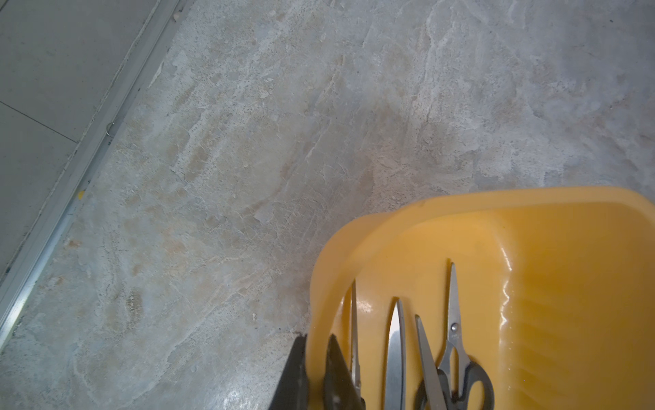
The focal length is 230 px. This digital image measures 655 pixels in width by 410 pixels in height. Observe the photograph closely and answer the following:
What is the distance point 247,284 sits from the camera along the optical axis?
184 mm

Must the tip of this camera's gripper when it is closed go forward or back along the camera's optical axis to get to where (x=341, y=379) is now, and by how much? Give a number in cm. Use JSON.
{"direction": "back", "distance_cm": 2.8}

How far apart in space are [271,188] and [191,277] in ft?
0.30

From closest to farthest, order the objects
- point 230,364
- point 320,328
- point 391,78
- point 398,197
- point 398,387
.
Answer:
point 320,328 < point 398,387 < point 230,364 < point 398,197 < point 391,78

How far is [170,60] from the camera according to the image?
21.6 centimetres

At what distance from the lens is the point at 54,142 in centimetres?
21.2

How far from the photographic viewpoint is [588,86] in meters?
0.24

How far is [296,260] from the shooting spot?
19.0cm

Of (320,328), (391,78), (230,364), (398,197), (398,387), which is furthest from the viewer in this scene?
(391,78)

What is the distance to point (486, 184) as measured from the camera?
21.1 cm

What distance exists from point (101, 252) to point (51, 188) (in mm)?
93

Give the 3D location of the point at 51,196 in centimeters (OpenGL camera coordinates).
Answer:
(-24.0, 1.6, -20.5)

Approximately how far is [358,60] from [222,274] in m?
0.22

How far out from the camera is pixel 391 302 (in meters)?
0.14

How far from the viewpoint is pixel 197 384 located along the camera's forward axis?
170mm

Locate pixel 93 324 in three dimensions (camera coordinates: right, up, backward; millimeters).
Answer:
(-170, -77, -173)

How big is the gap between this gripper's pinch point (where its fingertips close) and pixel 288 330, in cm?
9.4

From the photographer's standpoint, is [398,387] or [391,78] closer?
[398,387]

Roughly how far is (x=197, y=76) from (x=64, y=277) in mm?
189

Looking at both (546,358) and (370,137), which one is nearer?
(546,358)

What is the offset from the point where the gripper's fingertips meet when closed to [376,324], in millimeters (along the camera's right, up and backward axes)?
(35, -12, -45)

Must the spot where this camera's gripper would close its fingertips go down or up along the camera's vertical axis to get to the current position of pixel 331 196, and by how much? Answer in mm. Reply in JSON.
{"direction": "up", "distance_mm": 65}

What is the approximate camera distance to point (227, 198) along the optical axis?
195mm

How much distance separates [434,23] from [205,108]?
0.808 feet

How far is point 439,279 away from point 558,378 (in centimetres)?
9.1

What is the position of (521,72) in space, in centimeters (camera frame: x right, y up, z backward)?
(20.8, 13.7, -23.5)
